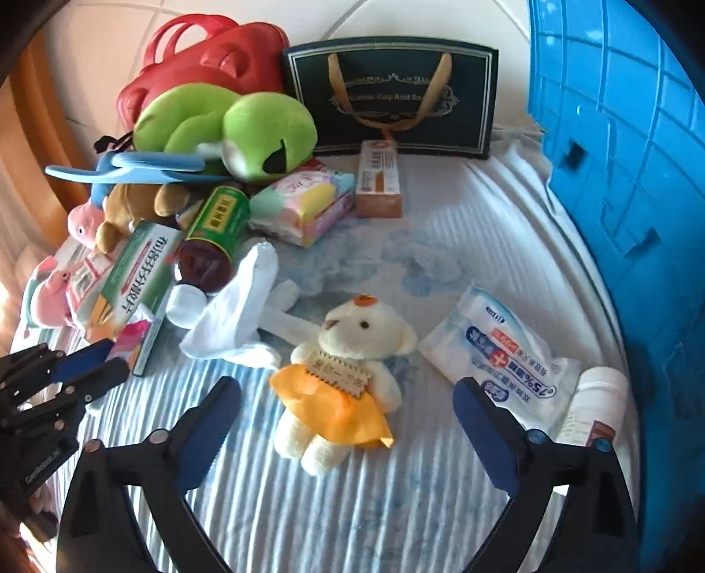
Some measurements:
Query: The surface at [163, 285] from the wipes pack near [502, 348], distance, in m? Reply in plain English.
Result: Measured point to point, the surface at [163, 285] and the wipes pack near [502, 348] are 0.275 m apart.
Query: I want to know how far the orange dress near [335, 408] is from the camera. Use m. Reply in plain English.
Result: In camera coordinates, the orange dress near [335, 408] has a depth of 0.134 m.
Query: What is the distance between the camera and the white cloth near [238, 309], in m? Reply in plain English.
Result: From the viewpoint of this photo, the white cloth near [238, 309] is 0.138 m away.
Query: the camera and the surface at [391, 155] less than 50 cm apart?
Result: yes
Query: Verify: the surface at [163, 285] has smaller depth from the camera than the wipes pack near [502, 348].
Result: no
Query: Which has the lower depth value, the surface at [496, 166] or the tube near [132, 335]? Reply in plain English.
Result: Looking at the surface at [496, 166] and the tube near [132, 335], the camera sits closer to the tube near [132, 335].
